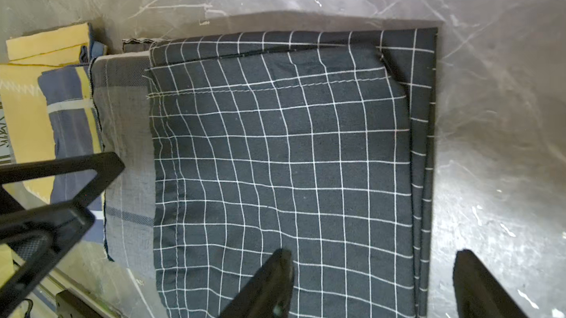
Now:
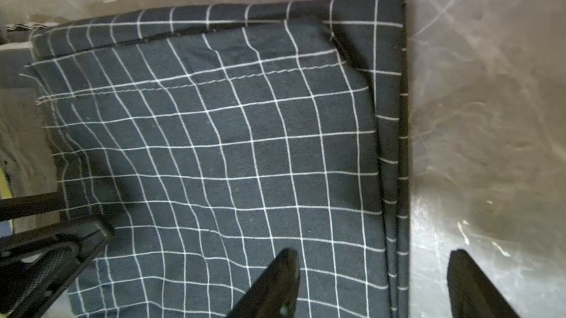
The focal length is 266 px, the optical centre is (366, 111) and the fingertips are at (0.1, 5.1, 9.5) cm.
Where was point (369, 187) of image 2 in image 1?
[402, 173]
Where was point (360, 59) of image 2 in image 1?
[401, 75]
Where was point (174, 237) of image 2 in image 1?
[237, 211]
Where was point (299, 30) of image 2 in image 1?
[358, 52]
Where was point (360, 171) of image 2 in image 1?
[395, 161]
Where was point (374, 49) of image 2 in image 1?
[412, 68]
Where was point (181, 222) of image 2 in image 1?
[245, 199]
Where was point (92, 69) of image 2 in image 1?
[197, 74]
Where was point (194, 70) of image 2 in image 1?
[277, 78]
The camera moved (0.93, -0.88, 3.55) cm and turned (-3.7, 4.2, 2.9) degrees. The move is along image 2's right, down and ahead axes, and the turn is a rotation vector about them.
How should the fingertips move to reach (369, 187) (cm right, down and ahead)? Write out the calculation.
In image 1: (402, 173)
Lens distortion: small
With the camera's turn undone = (402, 173) rotated by (3.7, -4.2, -2.9) degrees = (385, 153)
Disparity in y = 153 − 187 = -34 px
Pixels from centre = 153 − 111 = 42 px
Depth = (focal length × move down − pixels from centre × move ahead) / disparity = (266 × (-0.88) − 42 × 3.55) / (-34) = (-234.08 − 149.1) / (-34) = -383.18 / (-34) = 11.3 cm
Right of the camera ≈ 0.1 cm
Down from the camera ≈ 3.0 cm
From the fingertips = (right, down, depth) − fingertips = (0.1, 3.0, 11.3) − (0.1, 5.1, 9.5) = (0.0, -2.1, 1.8) cm
Is that point where the fingertips would close? no
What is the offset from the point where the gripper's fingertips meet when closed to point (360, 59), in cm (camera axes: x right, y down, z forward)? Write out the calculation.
In image 1: (401, 75)
Lens distortion: small
With the camera's turn undone = (401, 75) rotated by (3.7, -4.2, -2.9) degrees = (379, 56)
Disparity in x = 379 − 360 = 19 px
Pixels from centre = 379 − 366 = 13 px
Depth = (focal length × move right − pixels from centre × move ahead) / disparity = (266 × 0.93 − 13 × 3.55) / 19 = (247.38 − 46.15) / 19 = 201.23 / 19 = 10.6 cm
Right of the camera = (x − centre x) × depth / focal length = (360 − 366) × 10.6 / 266 = -0.2 cm
Down from the camera = (y − centre y) × depth / focal length = (59 − 111) × 10.6 / 266 = -2.1 cm
From the fingertips = (right, down, depth) − fingertips = (-0.2, -2.1, 10.6) − (0.1, 5.1, 9.5) = (-0.3, -7.2, 1.1) cm
Is that point where the fingertips would close? no
